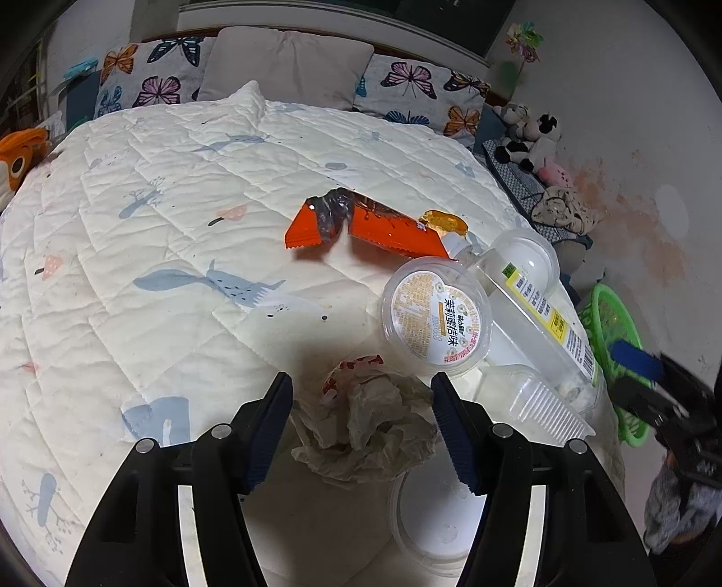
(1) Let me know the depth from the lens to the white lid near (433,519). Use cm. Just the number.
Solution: 11.7
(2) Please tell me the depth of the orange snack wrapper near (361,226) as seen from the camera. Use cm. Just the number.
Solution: 15.2
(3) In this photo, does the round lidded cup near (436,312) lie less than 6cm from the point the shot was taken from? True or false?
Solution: false
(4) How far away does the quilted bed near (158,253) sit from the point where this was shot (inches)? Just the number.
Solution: 6.1
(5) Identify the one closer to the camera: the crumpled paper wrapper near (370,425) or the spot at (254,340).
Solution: crumpled paper wrapper near (370,425)
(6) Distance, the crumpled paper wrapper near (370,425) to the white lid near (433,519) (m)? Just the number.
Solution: 0.082
